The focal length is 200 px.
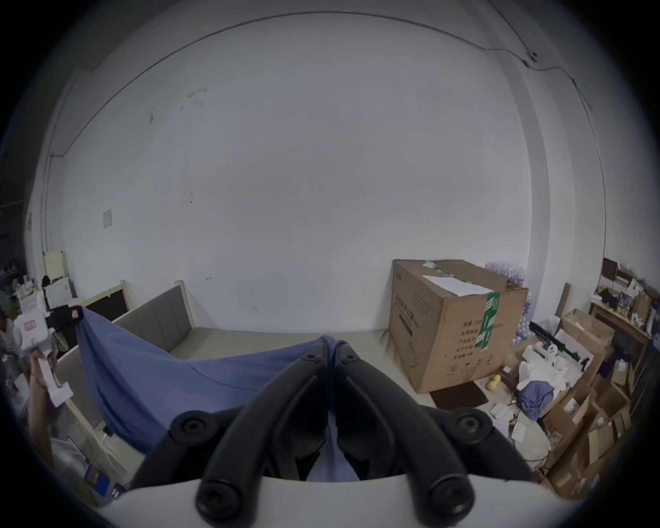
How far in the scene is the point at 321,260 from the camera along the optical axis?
1198 millimetres

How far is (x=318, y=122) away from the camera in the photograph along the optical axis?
99.8 cm

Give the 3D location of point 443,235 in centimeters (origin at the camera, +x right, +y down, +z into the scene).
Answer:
(76.8, -19.4, 116.3)

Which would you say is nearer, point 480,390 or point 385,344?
point 480,390

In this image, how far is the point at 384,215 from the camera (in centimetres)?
113.6

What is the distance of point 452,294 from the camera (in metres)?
0.636

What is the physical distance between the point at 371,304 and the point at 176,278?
1475 mm

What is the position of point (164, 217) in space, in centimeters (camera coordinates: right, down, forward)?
(-124.6, -35.5, 110.2)

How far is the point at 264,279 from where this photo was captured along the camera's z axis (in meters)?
1.223

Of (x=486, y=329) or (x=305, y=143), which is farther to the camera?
(x=305, y=143)

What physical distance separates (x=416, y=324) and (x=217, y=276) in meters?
1.257

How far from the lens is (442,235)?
1.163 metres

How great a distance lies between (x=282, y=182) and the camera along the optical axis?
108.5 cm

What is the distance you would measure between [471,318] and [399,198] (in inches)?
31.45

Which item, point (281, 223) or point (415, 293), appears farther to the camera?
point (281, 223)

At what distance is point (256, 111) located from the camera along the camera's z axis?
962mm

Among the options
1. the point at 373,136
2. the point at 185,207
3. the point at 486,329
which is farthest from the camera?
the point at 185,207

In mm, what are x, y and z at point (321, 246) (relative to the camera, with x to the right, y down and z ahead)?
(-48, -108, 1179)

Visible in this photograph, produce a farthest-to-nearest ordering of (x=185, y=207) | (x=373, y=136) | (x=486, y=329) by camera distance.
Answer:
1. (x=185, y=207)
2. (x=373, y=136)
3. (x=486, y=329)

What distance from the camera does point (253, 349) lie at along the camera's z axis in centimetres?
108.1

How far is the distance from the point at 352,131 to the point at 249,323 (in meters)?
1.453

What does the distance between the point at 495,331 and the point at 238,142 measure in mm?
1762

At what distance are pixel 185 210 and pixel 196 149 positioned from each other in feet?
1.453
